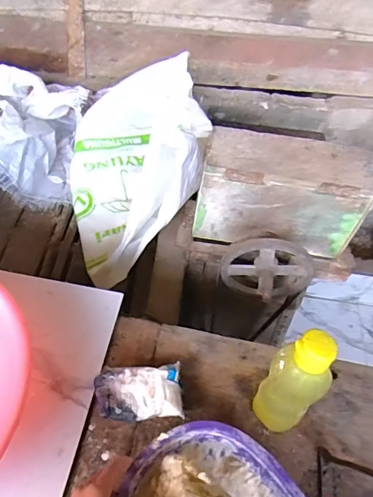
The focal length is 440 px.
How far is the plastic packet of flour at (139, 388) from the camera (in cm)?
65.9
